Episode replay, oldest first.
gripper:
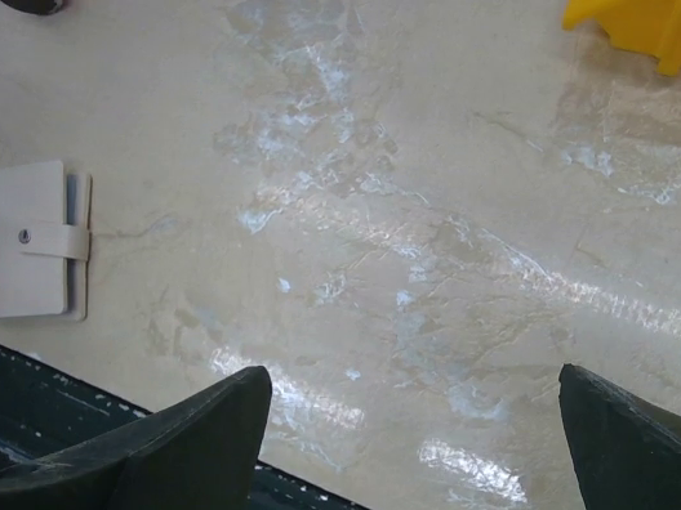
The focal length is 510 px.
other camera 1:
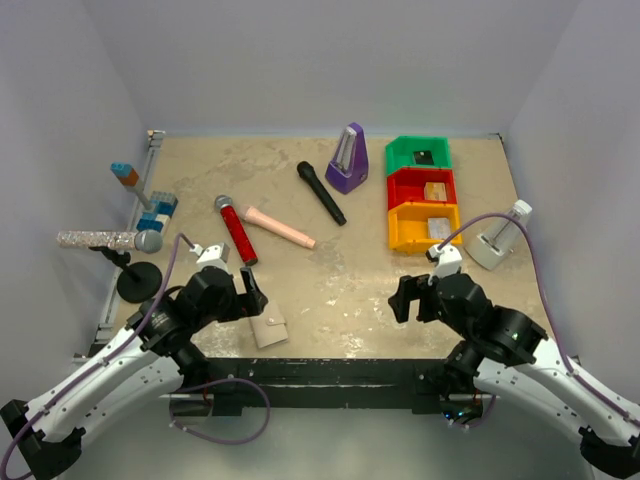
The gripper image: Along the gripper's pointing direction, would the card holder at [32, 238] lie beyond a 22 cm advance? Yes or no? no
